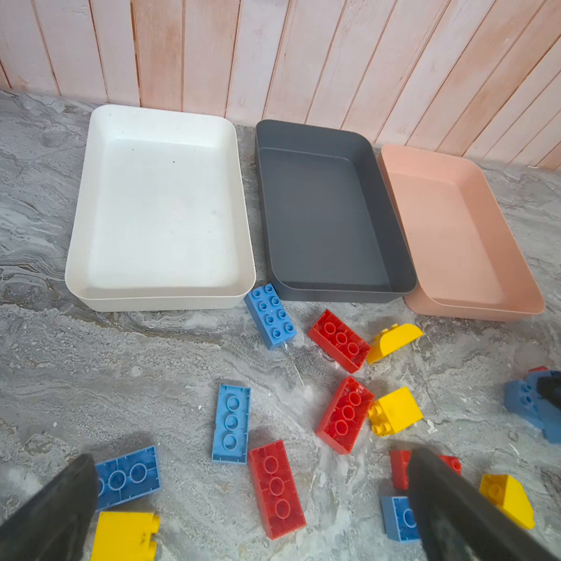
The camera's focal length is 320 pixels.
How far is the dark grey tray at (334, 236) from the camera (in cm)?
44.9
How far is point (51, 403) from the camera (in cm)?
28.3
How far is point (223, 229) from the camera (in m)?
0.405
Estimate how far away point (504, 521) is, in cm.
6.6
